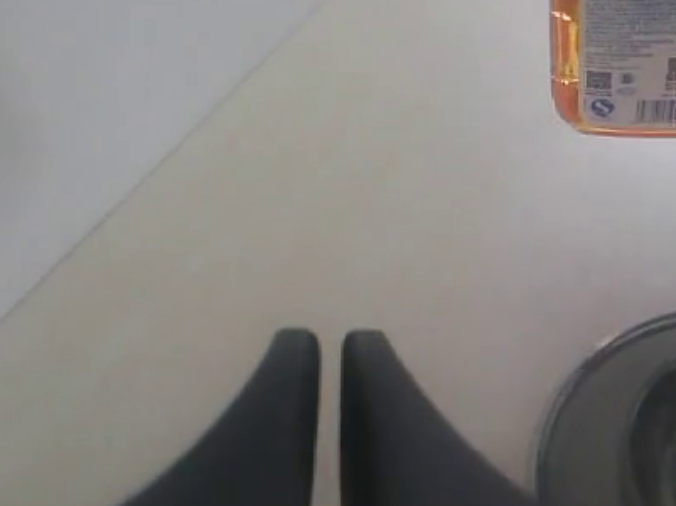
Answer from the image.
The scene depth at the spot at pixel <440, 172> is 0.59 m.
In camera coordinates, the spot at pixel <595, 361> has a depth of 0.35 m.
From the viewpoint of this photo, the spot at pixel <439, 68> is 0.71 m away.
Between the spot at pixel <472, 488> and the spot at pixel <16, 473>, the nearer to the camera turns out to be the spot at pixel <472, 488>.
The actual distance between the spot at pixel <16, 473> and the spot at pixel <412, 230> is close to 0.27 m.
The spot at pixel <235, 272> appears at a camera distance of 0.52 m.
